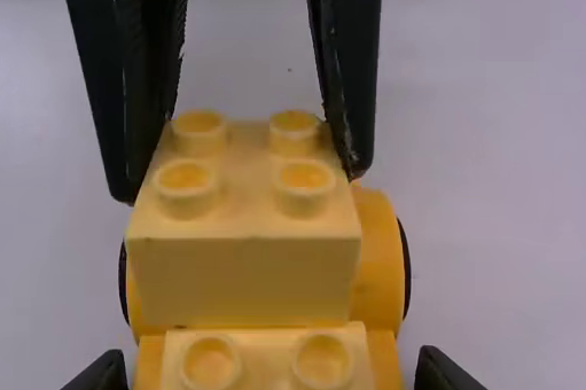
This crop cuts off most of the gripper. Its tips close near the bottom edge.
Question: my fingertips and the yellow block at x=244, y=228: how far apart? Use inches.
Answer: 1.8 in

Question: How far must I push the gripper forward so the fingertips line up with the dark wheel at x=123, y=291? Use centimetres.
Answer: 0.6 cm

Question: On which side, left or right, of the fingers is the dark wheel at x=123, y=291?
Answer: left

